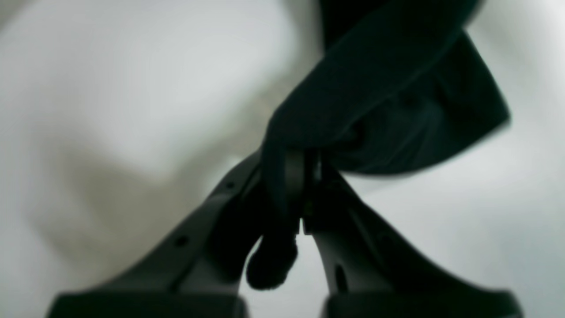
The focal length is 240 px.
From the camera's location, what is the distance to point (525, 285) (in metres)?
0.214

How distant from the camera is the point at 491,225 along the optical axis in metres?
0.213

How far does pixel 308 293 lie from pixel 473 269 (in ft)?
0.495

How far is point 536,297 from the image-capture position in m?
0.215

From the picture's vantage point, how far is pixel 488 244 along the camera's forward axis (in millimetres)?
214

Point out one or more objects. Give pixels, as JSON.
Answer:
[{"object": "black fabric", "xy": [388, 92]}]

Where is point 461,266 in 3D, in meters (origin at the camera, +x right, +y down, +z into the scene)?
(0.159, 0.095, 0.216)

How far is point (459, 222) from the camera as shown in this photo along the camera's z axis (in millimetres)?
215

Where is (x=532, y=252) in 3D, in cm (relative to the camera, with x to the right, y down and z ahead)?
(22.2, 8.2, 21.2)

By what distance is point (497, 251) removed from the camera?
214 mm

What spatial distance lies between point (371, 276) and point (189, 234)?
0.048 m

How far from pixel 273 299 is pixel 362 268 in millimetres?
176

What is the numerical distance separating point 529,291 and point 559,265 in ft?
0.118

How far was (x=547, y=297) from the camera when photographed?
21.5 centimetres

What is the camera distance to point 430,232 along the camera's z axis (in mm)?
218
